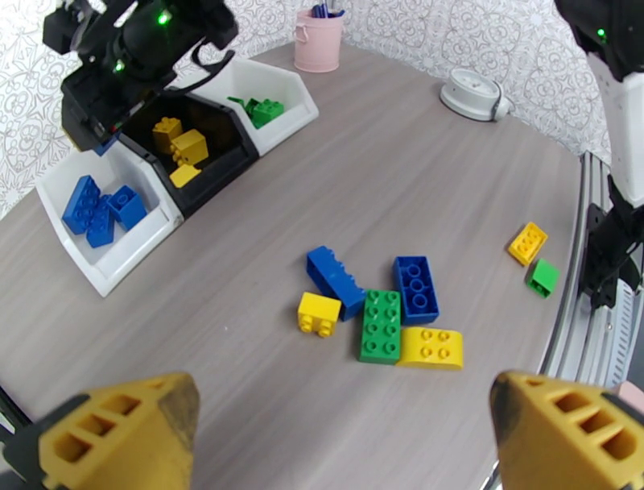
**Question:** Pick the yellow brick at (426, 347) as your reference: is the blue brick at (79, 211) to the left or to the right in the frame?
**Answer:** left

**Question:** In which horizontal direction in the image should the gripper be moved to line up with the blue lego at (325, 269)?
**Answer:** left

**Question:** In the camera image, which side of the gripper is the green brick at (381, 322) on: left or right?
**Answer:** right

